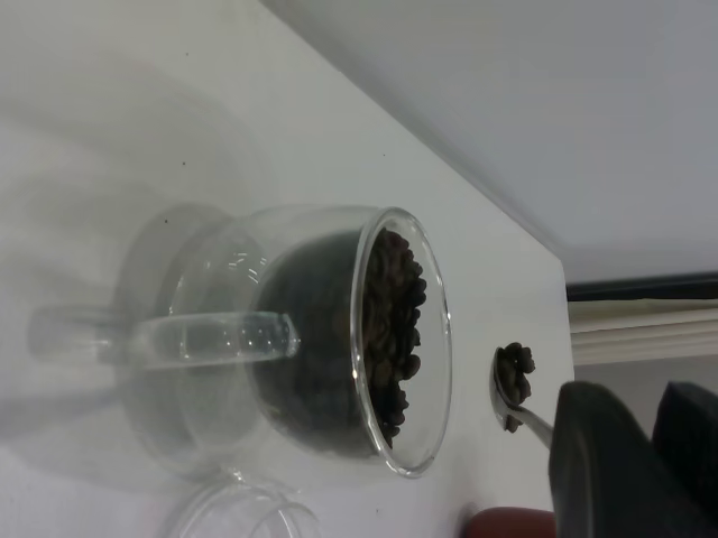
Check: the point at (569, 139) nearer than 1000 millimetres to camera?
Yes
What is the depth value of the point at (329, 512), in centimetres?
32.7 centimetres
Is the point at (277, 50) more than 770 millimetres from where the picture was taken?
No
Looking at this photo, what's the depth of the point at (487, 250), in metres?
0.644 metres
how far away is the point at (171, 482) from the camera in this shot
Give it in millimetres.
234 millimetres
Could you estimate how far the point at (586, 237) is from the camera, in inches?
35.4 inches
